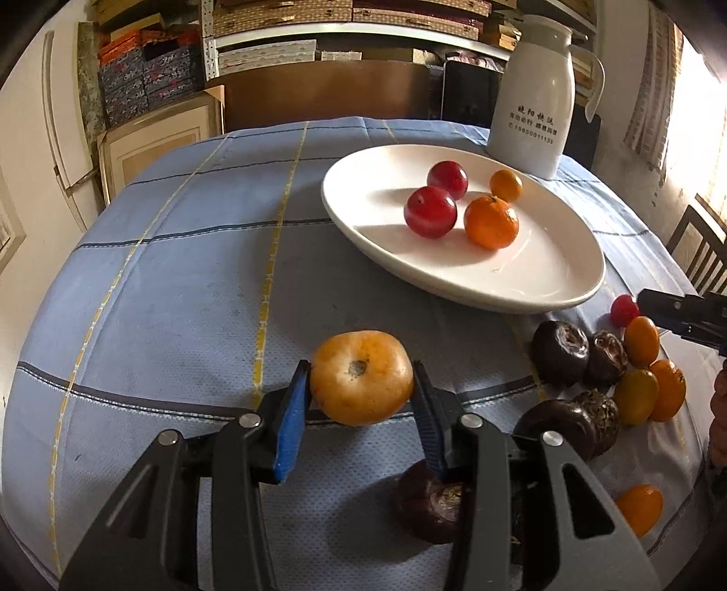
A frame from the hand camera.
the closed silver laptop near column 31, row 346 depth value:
can't see any closed silver laptop
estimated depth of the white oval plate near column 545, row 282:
0.183m
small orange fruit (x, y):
column 505, row 186
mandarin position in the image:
column 491, row 223
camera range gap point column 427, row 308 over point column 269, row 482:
0.112m
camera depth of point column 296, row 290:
0.182m
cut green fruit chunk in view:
no
